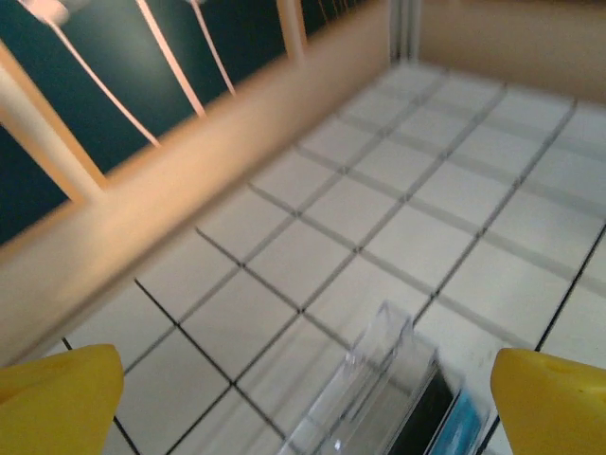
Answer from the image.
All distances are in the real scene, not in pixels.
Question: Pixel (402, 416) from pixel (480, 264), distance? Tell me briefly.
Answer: My estimate is 0.212 m.

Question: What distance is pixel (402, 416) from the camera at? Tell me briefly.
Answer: Depth: 0.253 m.

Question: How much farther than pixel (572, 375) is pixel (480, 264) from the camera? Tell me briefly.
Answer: That's about 0.326 m.

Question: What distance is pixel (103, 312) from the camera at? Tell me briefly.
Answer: Somewhere near 0.445 m.

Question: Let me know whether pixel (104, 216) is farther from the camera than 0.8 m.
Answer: no

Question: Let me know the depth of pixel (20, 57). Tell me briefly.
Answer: Approximately 0.326 m.

